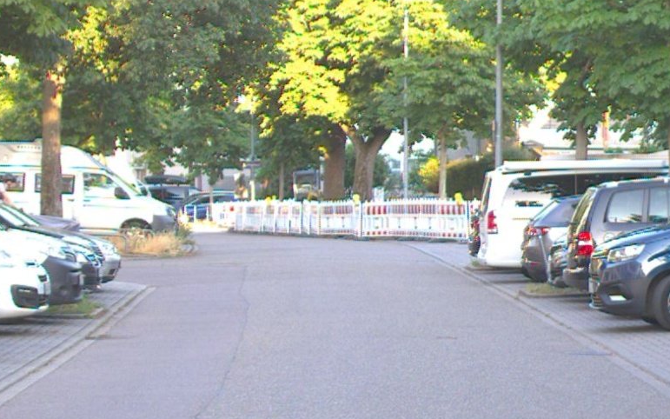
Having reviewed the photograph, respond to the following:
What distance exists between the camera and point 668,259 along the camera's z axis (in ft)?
106

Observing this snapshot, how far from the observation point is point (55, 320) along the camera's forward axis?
34061 mm

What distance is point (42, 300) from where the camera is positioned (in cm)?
3236

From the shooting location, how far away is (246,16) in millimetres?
68508

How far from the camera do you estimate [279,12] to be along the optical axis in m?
66.8

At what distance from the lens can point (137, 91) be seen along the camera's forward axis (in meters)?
79.5
